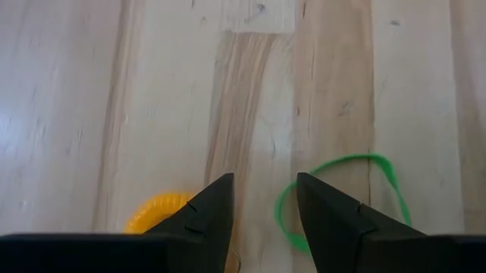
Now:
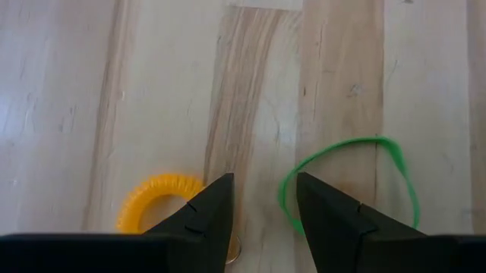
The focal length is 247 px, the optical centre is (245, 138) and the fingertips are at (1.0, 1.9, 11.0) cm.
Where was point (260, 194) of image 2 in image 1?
[258, 210]
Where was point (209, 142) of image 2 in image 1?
[208, 158]
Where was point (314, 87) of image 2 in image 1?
[308, 106]
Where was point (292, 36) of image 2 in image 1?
[285, 58]
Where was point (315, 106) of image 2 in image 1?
[309, 125]
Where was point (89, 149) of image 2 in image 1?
[95, 170]
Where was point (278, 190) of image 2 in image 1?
[275, 205]
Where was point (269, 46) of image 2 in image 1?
[264, 68]
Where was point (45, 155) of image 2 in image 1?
[53, 177]
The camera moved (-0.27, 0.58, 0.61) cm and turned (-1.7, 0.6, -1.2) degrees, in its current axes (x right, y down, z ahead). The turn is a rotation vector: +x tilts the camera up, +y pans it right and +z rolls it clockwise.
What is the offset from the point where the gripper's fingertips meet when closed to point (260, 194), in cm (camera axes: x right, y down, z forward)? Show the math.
Same point in image 1: (258, 210)
Lens distortion: small
Corrected for the turn = (258, 210) rotated by (1.7, -0.6, 1.2) degrees = (254, 202)
Parallax in y = 202 − 194 = 8 px, too small to triangulate
Depth ≈ 11.9 cm
Right of the camera = (x − centre x) × depth ÷ focal length = (260 − 245) × 11.9 ÷ 247 = 0.7 cm
Down from the camera = (y − centre y) × depth ÷ focal length = (194 − 138) × 11.9 ÷ 247 = 2.7 cm
Offset = (right, down, depth) − fingertips = (0.7, 2.7, 11.9) − (1.0, 1.9, 11.0) = (-0.3, 0.8, 0.9) cm
Would closing now pinch that exact spot? maybe
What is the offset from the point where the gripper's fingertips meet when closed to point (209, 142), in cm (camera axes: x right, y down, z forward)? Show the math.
Same point in image 1: (208, 158)
Lens distortion: small
Corrected for the turn = (208, 158) rotated by (1.7, -0.6, 1.2) degrees = (205, 150)
Parallax in y = 150 − 142 = 8 px, too small to triangulate
Depth ≈ 12.2 cm
Right of the camera = (x − centre x) × depth ÷ focal length = (209 − 245) × 12.2 ÷ 247 = -1.8 cm
Down from the camera = (y − centre y) × depth ÷ focal length = (142 − 138) × 12.2 ÷ 247 = 0.2 cm
Offset = (right, down, depth) − fingertips = (-1.8, 0.2, 12.2) − (1.0, 1.9, 11.0) = (-2.8, -1.7, 1.2) cm
Would closing now pinch that exact spot? no
